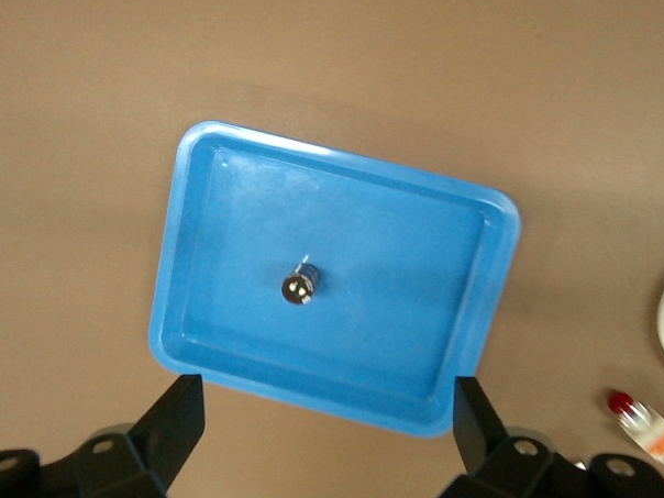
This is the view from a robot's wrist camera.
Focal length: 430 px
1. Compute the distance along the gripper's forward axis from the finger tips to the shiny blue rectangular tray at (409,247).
0.272 m more.
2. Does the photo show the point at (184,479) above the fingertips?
No.
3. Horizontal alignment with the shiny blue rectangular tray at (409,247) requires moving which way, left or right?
Right, judging by the image.
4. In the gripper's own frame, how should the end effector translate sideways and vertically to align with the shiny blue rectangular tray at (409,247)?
Move 0.065 m right and 0.029 m up.
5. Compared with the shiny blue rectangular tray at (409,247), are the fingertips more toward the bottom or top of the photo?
The fingertips are closer to the bottom edge than the shiny blue rectangular tray at (409,247).
